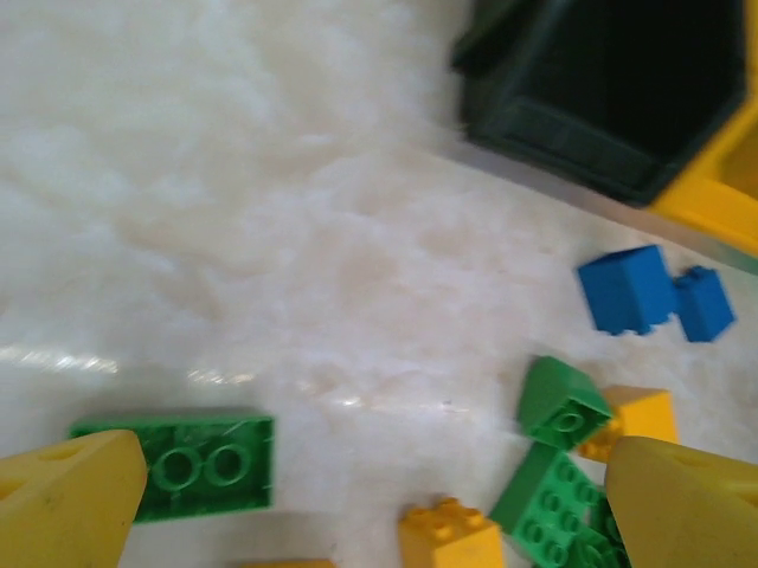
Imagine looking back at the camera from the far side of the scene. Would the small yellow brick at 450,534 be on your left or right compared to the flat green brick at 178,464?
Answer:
Left
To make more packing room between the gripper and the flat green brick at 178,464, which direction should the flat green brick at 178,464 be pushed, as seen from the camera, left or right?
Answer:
Left
